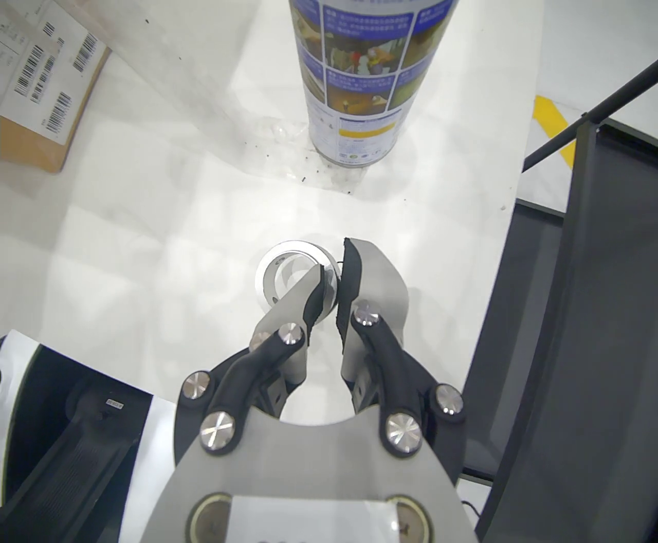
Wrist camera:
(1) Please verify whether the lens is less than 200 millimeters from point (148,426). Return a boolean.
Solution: false
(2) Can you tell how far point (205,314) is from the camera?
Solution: 18.3 centimeters
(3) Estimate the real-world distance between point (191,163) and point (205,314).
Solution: 11.8 centimeters
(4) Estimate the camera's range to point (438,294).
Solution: 17.1 centimeters
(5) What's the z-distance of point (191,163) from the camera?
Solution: 18.9 centimeters
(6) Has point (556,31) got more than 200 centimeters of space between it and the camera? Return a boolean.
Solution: false
